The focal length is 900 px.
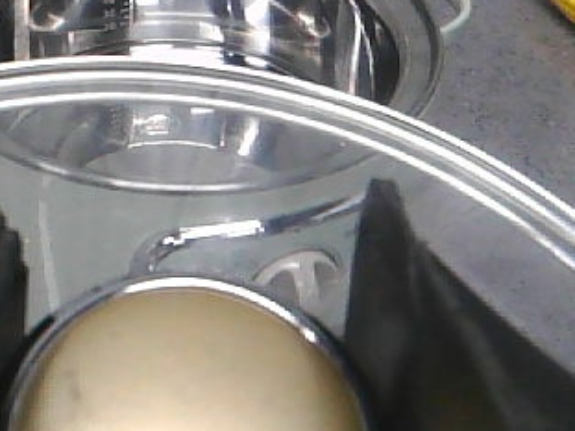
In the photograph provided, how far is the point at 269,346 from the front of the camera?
0.103m

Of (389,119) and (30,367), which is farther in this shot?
(389,119)

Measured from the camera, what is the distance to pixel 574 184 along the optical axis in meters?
0.554

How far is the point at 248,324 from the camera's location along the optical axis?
104mm

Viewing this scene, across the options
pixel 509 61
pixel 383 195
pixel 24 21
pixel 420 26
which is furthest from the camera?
pixel 509 61

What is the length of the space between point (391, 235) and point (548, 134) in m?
0.496

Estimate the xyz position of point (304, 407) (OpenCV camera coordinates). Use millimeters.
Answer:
(2, 20, 99)

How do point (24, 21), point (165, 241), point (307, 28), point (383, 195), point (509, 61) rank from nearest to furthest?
point (383, 195) < point (165, 241) < point (24, 21) < point (307, 28) < point (509, 61)

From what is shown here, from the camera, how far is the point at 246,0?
0.496 m

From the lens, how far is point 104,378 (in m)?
0.098

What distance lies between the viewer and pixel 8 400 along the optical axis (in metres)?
0.095

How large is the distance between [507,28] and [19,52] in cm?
37.8

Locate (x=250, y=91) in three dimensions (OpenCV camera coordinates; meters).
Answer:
(-0.008, -0.027, 0.198)

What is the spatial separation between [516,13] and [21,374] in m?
0.650

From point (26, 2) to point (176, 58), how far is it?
9.4 cm

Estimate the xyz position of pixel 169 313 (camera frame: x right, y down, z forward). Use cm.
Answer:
(-1.3, 1.1, 10.4)

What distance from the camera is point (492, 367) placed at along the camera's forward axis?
9.0 centimetres

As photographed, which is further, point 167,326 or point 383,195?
point 383,195

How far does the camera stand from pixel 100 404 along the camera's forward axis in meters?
0.096

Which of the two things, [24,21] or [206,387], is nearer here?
[206,387]

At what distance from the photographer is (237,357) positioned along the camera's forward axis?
102 millimetres

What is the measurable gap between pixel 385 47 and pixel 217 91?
0.243 m
